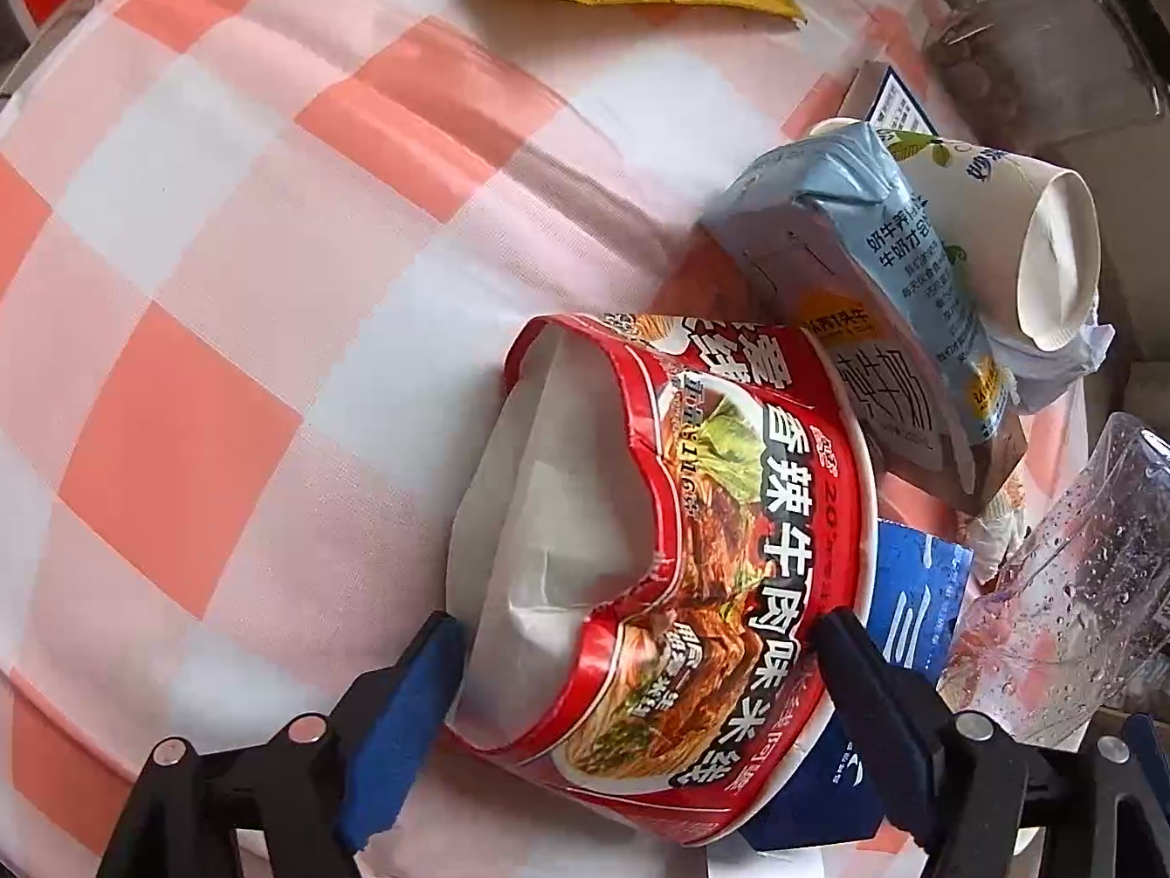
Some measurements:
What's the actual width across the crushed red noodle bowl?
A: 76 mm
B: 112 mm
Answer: A
